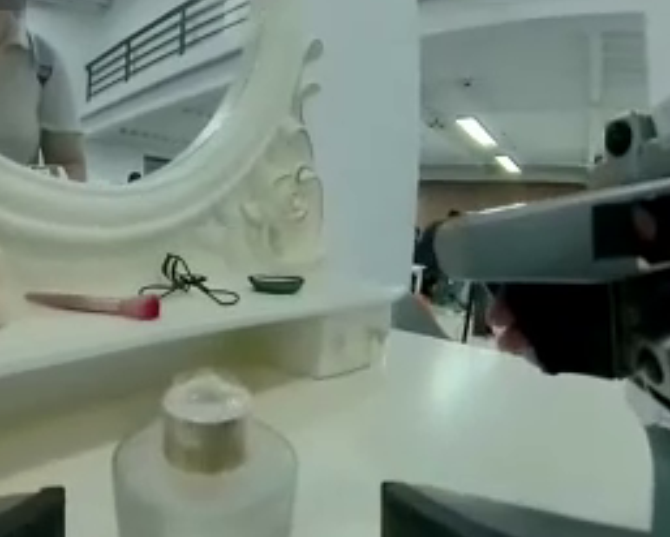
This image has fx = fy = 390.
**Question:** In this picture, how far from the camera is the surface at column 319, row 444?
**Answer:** Looks like 271 mm.

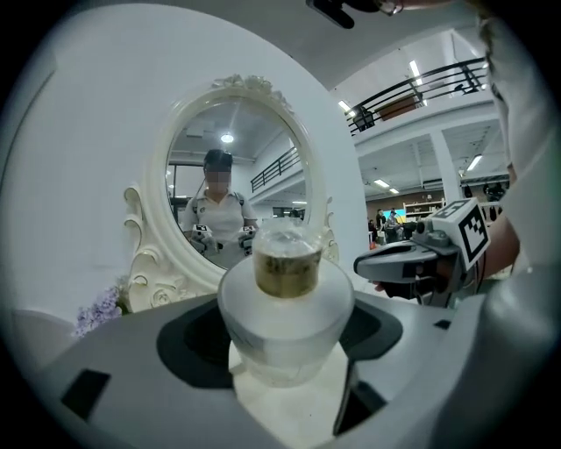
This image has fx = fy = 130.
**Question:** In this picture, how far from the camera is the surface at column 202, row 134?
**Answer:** Looks like 285 mm.

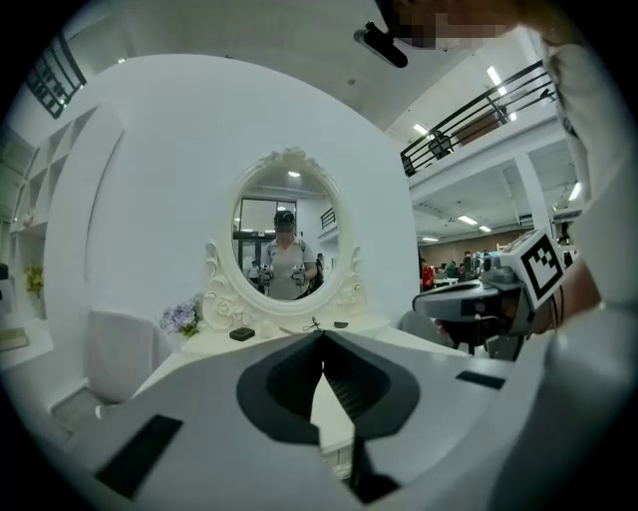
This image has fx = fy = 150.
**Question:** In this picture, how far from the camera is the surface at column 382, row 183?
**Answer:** Looks like 806 mm.

